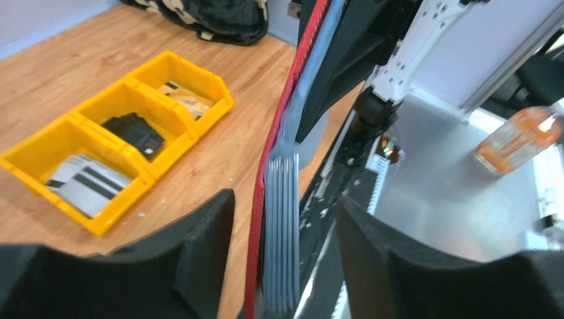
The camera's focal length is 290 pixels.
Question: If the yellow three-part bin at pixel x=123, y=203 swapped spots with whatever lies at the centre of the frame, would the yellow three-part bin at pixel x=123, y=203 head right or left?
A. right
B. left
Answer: A. right

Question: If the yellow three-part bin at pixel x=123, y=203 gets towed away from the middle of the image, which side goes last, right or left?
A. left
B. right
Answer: B. right

